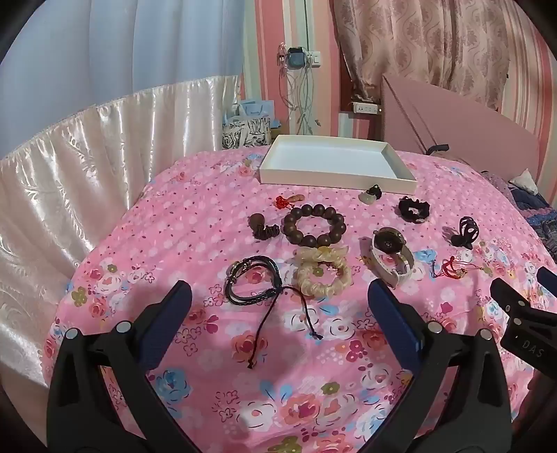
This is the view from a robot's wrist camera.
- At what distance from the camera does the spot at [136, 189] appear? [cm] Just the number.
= 43.0
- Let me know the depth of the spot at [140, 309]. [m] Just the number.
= 0.204
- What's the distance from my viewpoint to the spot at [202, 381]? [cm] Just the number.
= 15.3
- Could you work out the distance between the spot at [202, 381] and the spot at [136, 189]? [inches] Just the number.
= 17.5
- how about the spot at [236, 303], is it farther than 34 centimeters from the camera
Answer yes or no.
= No.
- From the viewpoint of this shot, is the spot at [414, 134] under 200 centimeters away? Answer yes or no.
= Yes.
